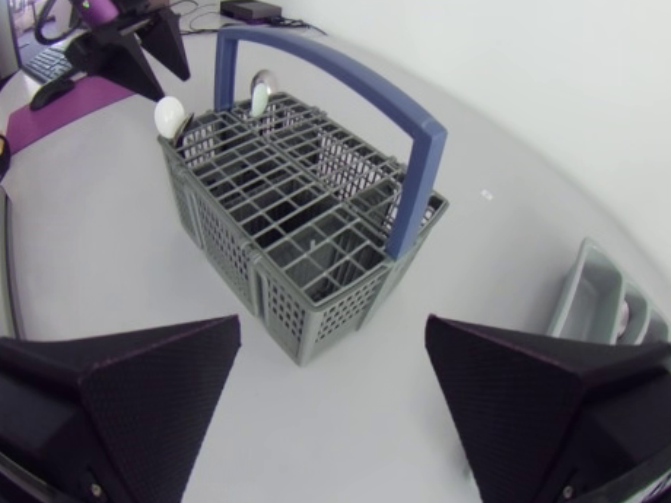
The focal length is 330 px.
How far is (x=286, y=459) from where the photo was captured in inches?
8.86

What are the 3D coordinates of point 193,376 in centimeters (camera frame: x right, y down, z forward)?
(-3.6, 3.2, 7.4)

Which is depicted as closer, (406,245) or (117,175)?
(406,245)

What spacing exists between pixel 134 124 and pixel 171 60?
0.740 ft

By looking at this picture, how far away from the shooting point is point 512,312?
343mm

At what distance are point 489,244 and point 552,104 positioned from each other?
15.60 inches

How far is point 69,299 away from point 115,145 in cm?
27.2

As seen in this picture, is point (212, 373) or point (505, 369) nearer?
point (505, 369)

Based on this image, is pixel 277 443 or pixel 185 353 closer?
pixel 185 353

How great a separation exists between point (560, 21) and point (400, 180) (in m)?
0.558

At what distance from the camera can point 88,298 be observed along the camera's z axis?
10.69 inches

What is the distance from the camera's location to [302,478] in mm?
217

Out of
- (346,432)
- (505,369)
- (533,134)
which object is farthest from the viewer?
(533,134)

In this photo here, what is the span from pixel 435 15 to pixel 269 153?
0.644 metres

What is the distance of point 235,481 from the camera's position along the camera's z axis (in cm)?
20.6

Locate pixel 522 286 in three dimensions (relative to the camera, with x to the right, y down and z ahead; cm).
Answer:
(23.6, 4.6, 37.0)

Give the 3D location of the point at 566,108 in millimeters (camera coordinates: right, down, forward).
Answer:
(468, -284, 505)

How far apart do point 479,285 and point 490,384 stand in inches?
12.71

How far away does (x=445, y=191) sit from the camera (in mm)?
455

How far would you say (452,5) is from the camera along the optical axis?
55.4 centimetres

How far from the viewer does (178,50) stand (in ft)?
0.922

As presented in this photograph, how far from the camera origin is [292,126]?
28.6 cm

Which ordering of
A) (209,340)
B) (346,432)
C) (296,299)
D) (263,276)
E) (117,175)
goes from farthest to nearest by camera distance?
(117,175), (346,432), (263,276), (296,299), (209,340)
